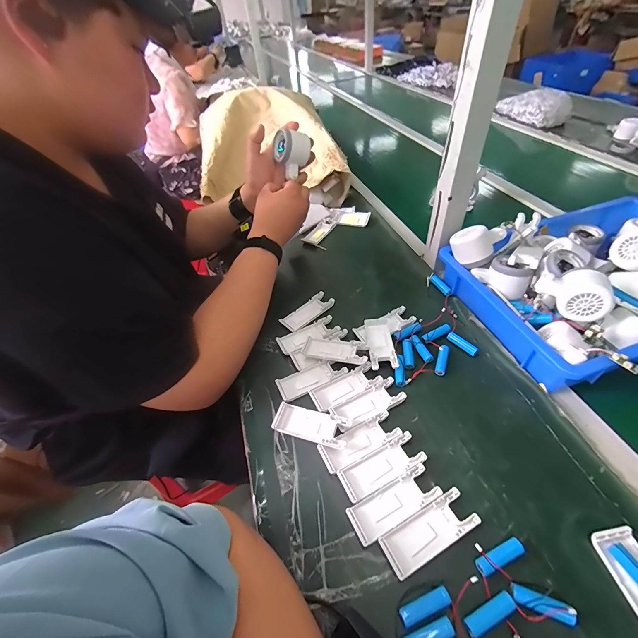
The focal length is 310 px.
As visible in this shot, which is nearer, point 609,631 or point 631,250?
point 609,631

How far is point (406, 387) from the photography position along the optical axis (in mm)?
457

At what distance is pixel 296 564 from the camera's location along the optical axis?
33.3 centimetres

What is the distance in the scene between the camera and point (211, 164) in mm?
755

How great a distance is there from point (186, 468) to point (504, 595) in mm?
512

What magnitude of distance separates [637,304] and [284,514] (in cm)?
54.2

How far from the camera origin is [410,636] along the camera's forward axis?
28.5cm

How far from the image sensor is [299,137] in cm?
56.9

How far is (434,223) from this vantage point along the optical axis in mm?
559

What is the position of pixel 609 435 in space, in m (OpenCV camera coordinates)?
(0.357, 0.143, 0.387)

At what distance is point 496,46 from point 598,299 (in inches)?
12.96

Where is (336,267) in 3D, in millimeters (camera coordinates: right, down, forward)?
(36, -108, 667)

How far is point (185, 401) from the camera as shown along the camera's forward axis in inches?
17.16

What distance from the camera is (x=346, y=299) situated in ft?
1.949

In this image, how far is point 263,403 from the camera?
0.463m

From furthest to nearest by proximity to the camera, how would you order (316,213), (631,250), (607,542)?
1. (316,213)
2. (631,250)
3. (607,542)

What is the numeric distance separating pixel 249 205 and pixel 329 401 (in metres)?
0.426

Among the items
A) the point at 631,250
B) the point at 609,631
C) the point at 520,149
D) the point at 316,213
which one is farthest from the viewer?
the point at 520,149

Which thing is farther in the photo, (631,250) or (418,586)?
(631,250)

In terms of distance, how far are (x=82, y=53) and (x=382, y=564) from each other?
648 millimetres

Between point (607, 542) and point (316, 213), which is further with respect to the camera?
point (316, 213)

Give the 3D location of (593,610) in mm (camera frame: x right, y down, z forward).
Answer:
(253, 269, 291)

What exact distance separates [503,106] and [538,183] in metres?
0.310
